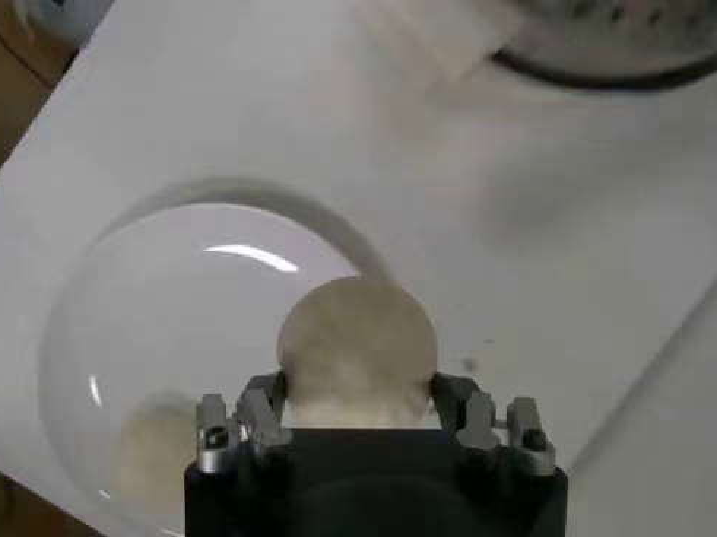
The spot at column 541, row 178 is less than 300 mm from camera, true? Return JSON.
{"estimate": false}
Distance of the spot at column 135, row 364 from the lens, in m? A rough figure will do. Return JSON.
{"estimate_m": 0.43}
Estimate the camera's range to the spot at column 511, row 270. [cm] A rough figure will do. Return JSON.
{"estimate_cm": 46}
